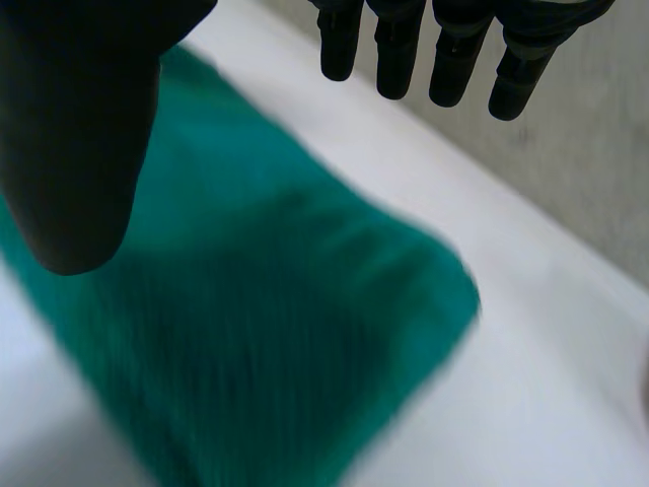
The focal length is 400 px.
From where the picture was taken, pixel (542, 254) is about 45.1 cm away.
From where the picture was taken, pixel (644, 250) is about 56.0 cm away.
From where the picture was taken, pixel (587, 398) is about 26.1 cm away.
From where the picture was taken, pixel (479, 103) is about 63.3 cm away.
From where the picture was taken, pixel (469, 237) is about 37.5 cm away.
